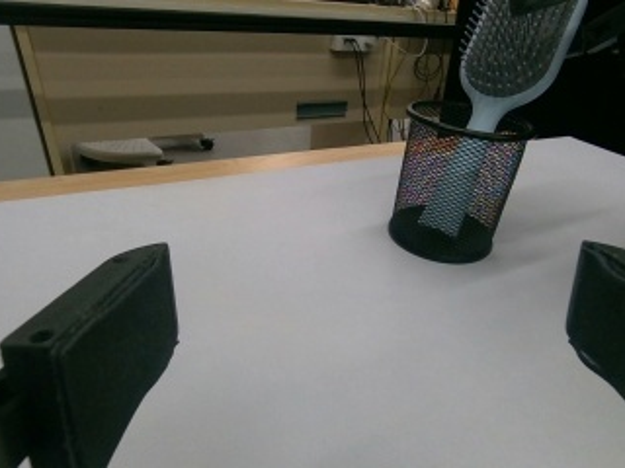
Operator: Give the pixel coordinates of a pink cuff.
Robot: not visible
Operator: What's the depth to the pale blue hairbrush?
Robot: 295mm
